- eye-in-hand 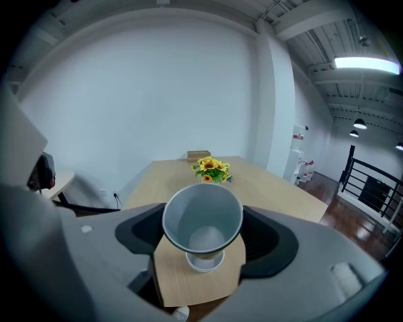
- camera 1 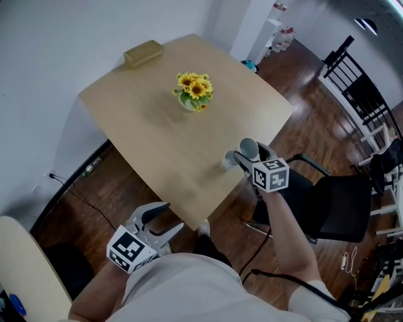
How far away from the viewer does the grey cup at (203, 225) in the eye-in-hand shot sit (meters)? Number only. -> 0.105
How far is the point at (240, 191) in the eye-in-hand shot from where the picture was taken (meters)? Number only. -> 0.479
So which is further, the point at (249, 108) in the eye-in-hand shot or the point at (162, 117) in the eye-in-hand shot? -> point at (249, 108) in the eye-in-hand shot
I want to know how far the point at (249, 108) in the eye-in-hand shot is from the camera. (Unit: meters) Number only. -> 1.025
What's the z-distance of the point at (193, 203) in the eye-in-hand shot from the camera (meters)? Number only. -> 0.101
